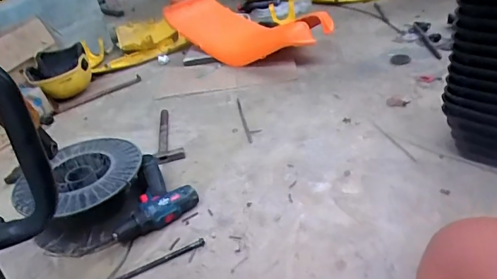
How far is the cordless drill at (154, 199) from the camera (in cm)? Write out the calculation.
Edges: (153, 156), (120, 242)
True size ≈ 19.7 cm
Size in pixels = sqrt((153 - 120)^2 + (242 - 156)^2) = 92 px
Focal length ≈ 410 px
Distance = focal length * true size / size in pixels = 410 * 19.7 / 92 = 87.8 cm
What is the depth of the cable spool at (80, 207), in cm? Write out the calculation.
Edges: (11, 195), (138, 195)
True size ≈ 27.3 cm
Size in pixels = 138 - 11 = 127 px
Distance = focal length * true size / size in pixels = 410 * 27.3 / 127 = 88.1 cm
